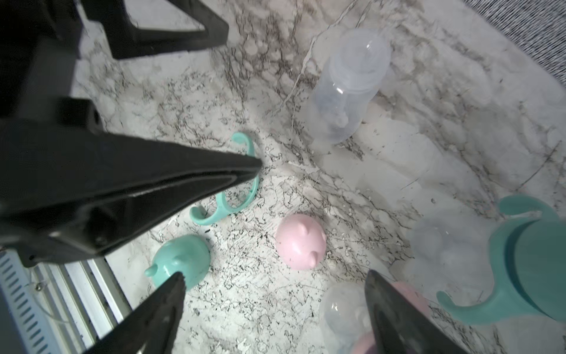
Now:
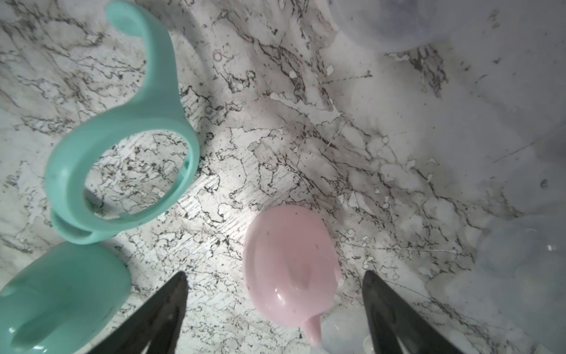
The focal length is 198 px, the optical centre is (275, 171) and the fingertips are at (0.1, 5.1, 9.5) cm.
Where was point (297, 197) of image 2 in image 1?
[303, 209]
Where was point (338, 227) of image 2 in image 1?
[326, 227]
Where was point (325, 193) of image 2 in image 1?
[317, 207]
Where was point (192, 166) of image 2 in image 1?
[253, 192]
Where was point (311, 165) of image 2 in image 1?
[308, 192]
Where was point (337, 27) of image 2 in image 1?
[313, 137]
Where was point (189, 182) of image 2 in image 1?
[251, 200]
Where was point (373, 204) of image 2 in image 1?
[343, 213]
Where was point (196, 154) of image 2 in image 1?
[257, 185]
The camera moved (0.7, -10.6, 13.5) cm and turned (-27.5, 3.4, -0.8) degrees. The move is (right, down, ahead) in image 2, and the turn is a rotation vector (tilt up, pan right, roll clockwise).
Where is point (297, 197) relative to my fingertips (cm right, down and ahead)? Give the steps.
In image 1: (303, 209)
Lens distortion: small
Without the rotation = (303, 209) rotated by (27.5, -3.4, 0.8) degrees = (292, 112)
Disparity in y = 112 - 197 = -85 px
Pixels from centre = 112 - 171 = -59 px
Depth = (focal length * move down - pixels from centre * move ahead) / disparity = (198 * (-10.6) - (-59) * 13.5) / (-85) = (-2098.8 - (-796.5)) / (-85) = -1302.3 / (-85) = 15.3 cm
Right of the camera ≈ 1.7 cm
Down from the camera ≈ 1.8 cm
From the fingertips = (right, down, depth) - fingertips = (1.7, 1.8, 15.3) - (0.1, 5.1, 9.5) = (1.6, -3.3, 5.8) cm
Between the fingers? no
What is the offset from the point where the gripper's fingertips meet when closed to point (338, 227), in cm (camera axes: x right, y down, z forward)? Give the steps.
In image 1: (326, 227)
Lens distortion: small
Without the rotation = (326, 227) rotated by (27.5, -3.4, 0.8) degrees = (313, 130)
Disparity in y = 130 - 227 = -97 px
Pixels from centre = 130 - 171 = -41 px
Depth = (focal length * move down - pixels from centre * move ahead) / disparity = (198 * (-10.6) - (-41) * 13.5) / (-97) = (-2098.8 - (-553.5)) / (-97) = -1545.3 / (-97) = 15.9 cm
Right of the camera ≈ 5.1 cm
Down from the camera ≈ 4.2 cm
From the fingertips = (right, down, depth) - fingertips = (5.1, 4.2, 15.9) - (0.1, 5.1, 9.5) = (5.0, -0.9, 6.4) cm
Between the fingers? no
